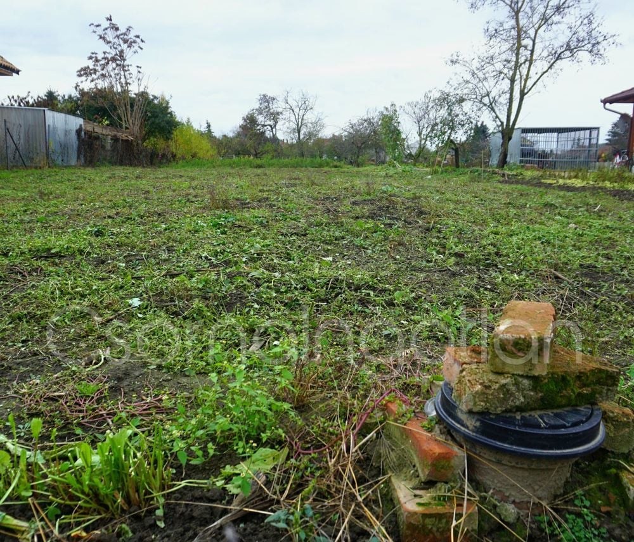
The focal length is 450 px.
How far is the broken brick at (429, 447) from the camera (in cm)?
127.1
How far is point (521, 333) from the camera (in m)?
1.194
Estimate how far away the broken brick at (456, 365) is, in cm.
137.6
